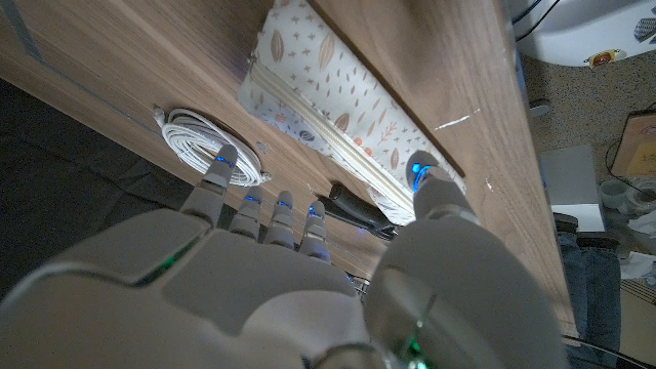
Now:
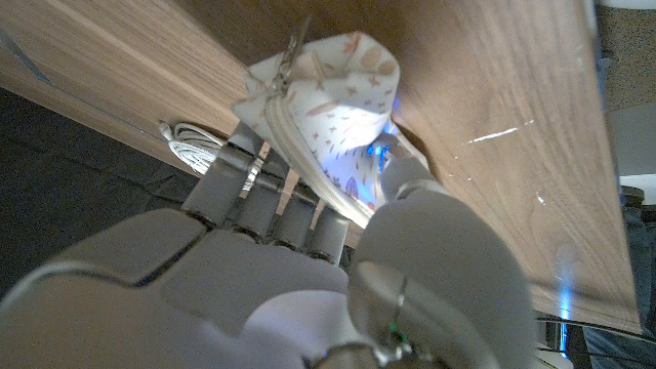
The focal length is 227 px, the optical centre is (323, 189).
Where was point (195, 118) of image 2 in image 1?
[195, 104]
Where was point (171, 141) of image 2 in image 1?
[165, 126]
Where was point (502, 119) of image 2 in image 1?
[458, 107]
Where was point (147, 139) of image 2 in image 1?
[131, 129]
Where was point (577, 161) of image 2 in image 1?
[511, 146]
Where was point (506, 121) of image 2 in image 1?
[461, 109]
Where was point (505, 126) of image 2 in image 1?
[461, 114]
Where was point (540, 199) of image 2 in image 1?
[489, 185]
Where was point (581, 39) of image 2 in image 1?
[504, 45]
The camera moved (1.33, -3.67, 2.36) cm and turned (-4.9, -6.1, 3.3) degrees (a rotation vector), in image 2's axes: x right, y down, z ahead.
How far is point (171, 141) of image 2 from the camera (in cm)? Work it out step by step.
Match in image 1: (165, 126)
Lens distortion: small
With the camera's turn undone = (165, 126) rotated by (4.9, 6.1, -3.3) degrees = (191, 118)
Shift in y = 118 − 141 = -23 px
Pixels from centre = 118 − 189 = -71 px
Depth = (focal length × move down − pixels from centre × move ahead) / shift = (227 × (-3.67) − (-71) × 2.36) / (-23) = (-833.09 − (-167.56)) / (-23) = -665.53 / (-23) = 28.9 cm
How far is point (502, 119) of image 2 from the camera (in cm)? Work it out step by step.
Match in image 1: (458, 107)
Lens distortion: small
With the camera's turn undone = (458, 107) rotated by (4.9, 6.1, -3.3) degrees = (493, 68)
Shift in y = 68 − 119 = -51 px
Pixels from centre = 68 − 189 = -121 px
Depth = (focal length × move down − pixels from centre × move ahead) / shift = (227 × (-3.67) − (-121) × 2.36) / (-51) = (-833.09 − (-285.56)) / (-51) = -547.53 / (-51) = 10.7 cm
